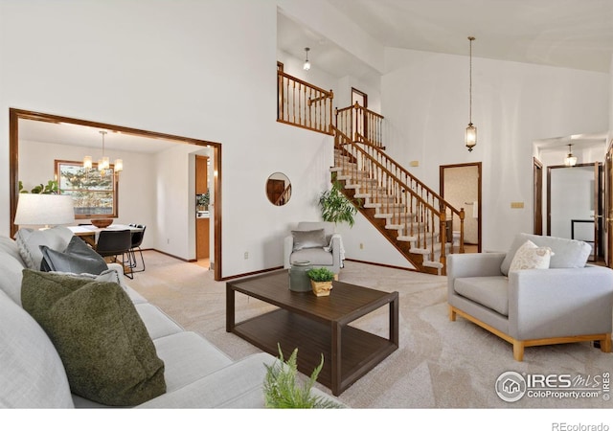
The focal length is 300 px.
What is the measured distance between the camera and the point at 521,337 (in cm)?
209

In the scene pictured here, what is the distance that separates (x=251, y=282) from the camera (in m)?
2.66

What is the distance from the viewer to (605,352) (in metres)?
2.20

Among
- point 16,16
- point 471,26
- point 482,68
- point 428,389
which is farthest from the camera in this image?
point 482,68

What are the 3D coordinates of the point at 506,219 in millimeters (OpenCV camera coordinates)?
(4012, 87, 6070)

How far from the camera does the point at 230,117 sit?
4.55m

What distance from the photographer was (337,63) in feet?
25.9

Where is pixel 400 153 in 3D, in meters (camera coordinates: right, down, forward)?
(2.37, -1.55, 7.58)

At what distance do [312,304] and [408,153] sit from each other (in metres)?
6.23

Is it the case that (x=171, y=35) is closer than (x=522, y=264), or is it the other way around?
(x=522, y=264)

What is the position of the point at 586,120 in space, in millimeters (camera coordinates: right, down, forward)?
(4810, -1636, 5188)

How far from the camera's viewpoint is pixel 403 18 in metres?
5.73

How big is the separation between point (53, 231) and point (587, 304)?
3928 mm

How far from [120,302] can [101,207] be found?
7300mm

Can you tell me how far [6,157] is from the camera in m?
2.85

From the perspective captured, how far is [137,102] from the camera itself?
3.60 meters

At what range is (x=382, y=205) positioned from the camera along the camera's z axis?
18.5ft

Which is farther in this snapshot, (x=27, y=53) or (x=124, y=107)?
(x=124, y=107)

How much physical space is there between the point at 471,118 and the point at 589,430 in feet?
21.9

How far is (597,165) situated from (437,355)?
20.7 feet

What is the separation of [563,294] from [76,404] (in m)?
2.78

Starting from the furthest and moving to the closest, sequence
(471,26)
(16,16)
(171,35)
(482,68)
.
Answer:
(482,68) > (471,26) > (171,35) > (16,16)
